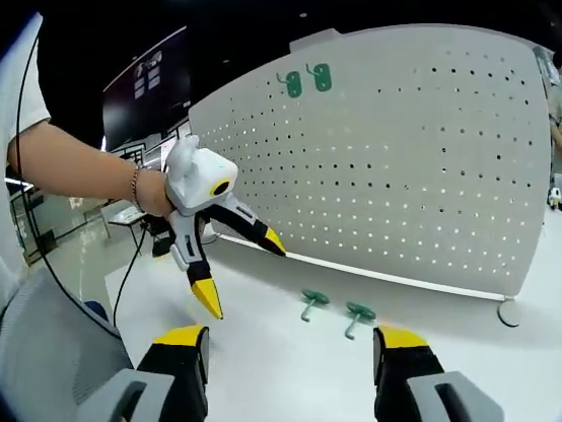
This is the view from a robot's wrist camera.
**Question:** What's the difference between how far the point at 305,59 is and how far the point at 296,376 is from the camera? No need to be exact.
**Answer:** 9 centimeters

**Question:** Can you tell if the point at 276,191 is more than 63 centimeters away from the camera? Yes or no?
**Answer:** No

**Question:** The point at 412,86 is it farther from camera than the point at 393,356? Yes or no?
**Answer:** Yes

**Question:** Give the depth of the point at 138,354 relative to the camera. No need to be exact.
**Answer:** 21 centimeters

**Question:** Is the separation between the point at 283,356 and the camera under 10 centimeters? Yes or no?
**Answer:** No

